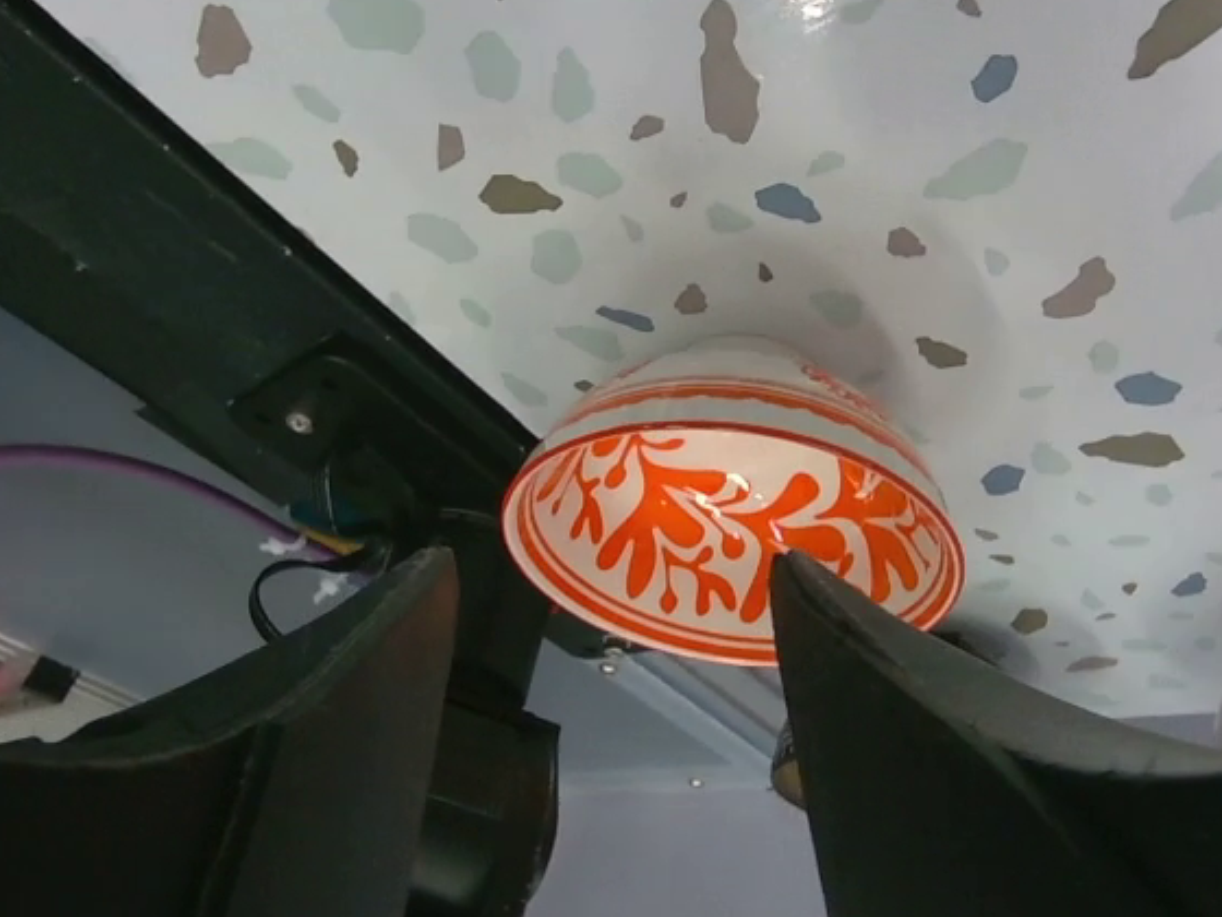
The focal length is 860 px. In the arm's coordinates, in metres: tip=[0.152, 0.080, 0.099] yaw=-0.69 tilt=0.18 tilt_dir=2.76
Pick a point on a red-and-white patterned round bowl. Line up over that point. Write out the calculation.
Red-and-white patterned round bowl: at (723, 455)
Spot straight below the gripper: (680, 211)
Offset right in the picture ≈ 0.020 m
Offset up in the picture ≈ -0.078 m
Picture right, in the arm's axes = (cos(yaw), sin(yaw)) = (cos(-0.69), sin(-0.69)) = (0.771, -0.637)
Picture up, in the arm's axes = (-sin(yaw), cos(yaw)) = (0.637, 0.771)
Move = offset right · picture right + offset up · picture up = 0.020 · (0.771, -0.637) + (-0.078) · (0.637, 0.771) = (-0.034, -0.073) m
Goal = tip + move = (0.152, 0.080) + (-0.034, -0.073) = (0.118, 0.007) m
Distance to move = √((-0.034)² + (-0.073)²) = 0.081 m
Lined up to begin with (within 0.02 m)? 0.081 ≥ 0.02, so no
